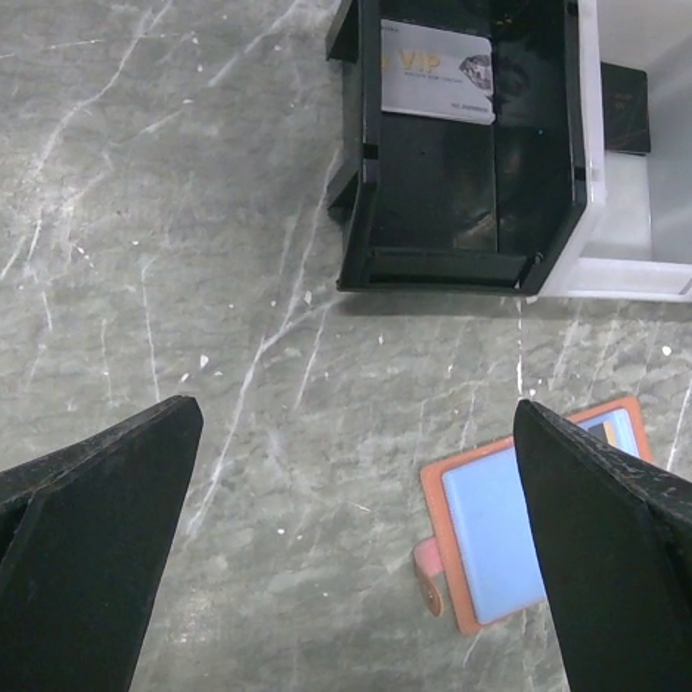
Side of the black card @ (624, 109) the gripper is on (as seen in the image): left
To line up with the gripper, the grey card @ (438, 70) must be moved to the left in this image.
